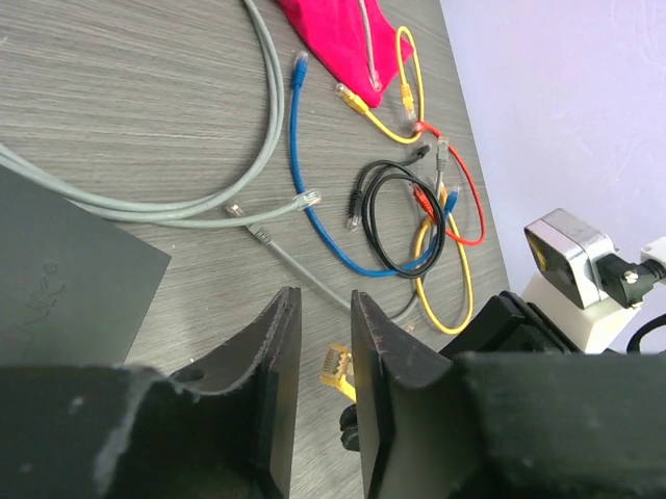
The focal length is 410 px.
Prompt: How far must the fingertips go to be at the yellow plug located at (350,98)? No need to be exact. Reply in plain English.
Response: About 14 inches straight-line.

